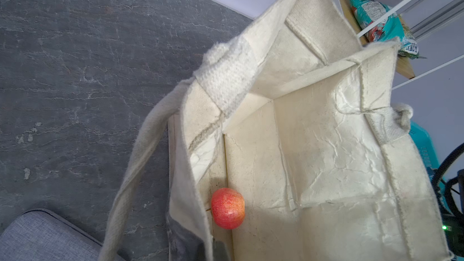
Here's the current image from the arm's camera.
Does the red fruit at pixel (226, 200) measure more than 1 inch in width? Yes or no?
=> yes
The bag at pixel (290, 129) stays where it is. Does the grey pouch need to be moved left or right to reach it?
=> right
Work out the camera-relative left/right, up/down and forward/back move that takes the red fruit at pixel (226, 200) to the spot where the bag at pixel (290, 129) is. [inches]
=> right: 3.7 inches; up: 4.1 inches; back: 0.5 inches
To be placed on the grey pouch, does the bag at pixel (290, 129) have to go down or up in the frame?
=> down
